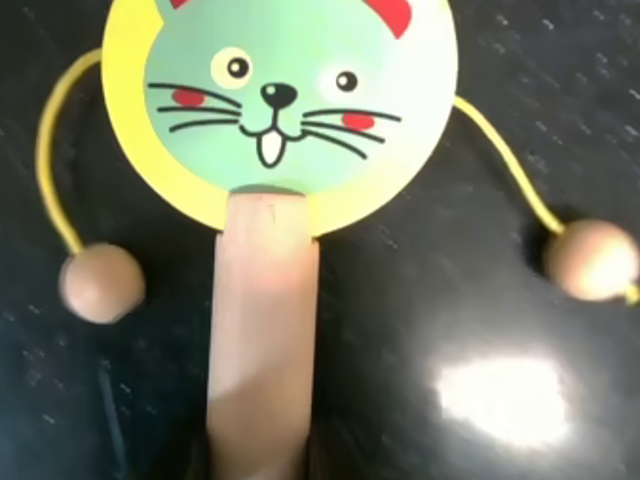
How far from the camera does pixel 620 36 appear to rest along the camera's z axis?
0.338ft

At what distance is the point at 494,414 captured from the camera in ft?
0.342

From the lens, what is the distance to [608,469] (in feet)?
0.350

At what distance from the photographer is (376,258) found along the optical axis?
0.334ft

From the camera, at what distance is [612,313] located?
0.346 feet

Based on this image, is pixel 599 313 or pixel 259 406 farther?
pixel 599 313

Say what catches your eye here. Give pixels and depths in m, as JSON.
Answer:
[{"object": "wooden handle", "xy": [261, 361], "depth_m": 0.085}, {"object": "rattle drum", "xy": [280, 78], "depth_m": 0.085}]

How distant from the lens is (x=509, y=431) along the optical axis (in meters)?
0.105

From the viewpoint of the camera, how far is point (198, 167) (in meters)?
0.085

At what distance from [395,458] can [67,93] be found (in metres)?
0.080

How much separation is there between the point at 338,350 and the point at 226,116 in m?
0.042

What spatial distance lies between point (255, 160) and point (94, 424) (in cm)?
5.2

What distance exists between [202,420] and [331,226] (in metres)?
0.040

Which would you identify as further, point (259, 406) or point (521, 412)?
point (521, 412)

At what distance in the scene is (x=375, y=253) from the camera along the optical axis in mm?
102

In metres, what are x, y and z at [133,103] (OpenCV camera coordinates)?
(-0.026, -0.019, 0.085)

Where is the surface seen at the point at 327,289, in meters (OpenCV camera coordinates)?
(0.001, 0.008, 0.101)
